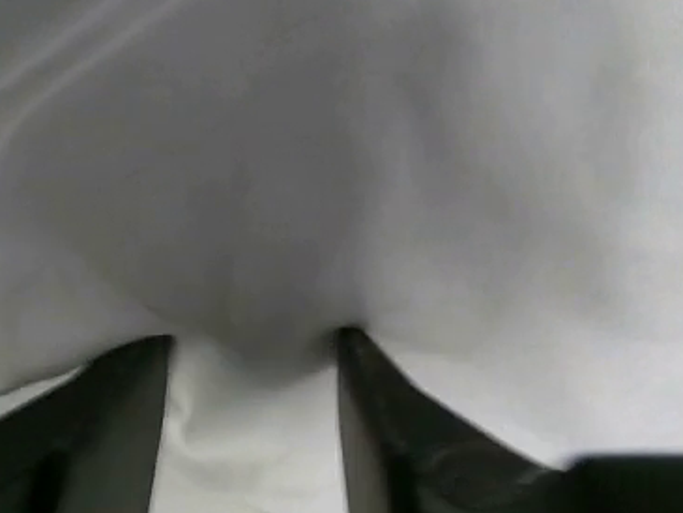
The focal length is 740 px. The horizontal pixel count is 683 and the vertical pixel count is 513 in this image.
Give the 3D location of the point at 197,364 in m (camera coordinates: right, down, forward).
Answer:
(-0.030, 0.022, 0.152)

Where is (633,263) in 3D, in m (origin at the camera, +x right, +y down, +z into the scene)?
(0.050, 0.001, 0.131)

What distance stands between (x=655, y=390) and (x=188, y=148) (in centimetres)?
11.0

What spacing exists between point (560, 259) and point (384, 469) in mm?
64

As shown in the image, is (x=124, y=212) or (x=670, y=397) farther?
(x=670, y=397)

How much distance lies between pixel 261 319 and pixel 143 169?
0.132 feet

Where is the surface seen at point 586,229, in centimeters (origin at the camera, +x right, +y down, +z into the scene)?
(4.0, -0.4, 12.5)

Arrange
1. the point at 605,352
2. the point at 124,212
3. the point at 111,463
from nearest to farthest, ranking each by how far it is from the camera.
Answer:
1. the point at 111,463
2. the point at 124,212
3. the point at 605,352

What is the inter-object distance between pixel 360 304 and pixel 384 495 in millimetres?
65

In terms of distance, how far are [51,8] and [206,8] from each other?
2.1 cm

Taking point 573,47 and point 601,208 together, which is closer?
point 573,47

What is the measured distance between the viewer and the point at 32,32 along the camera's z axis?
9.8 centimetres

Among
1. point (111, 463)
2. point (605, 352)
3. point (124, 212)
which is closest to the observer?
point (111, 463)

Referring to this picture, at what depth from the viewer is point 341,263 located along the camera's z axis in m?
0.131

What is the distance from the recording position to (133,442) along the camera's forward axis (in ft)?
0.360

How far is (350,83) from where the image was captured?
0.342 ft

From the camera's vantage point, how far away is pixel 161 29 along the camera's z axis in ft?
0.320

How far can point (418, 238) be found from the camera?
0.127 meters

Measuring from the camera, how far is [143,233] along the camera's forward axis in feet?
0.409

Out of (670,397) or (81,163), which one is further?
(670,397)

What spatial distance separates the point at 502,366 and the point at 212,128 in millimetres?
80

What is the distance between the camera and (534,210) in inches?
4.80

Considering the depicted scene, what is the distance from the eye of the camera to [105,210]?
121 millimetres
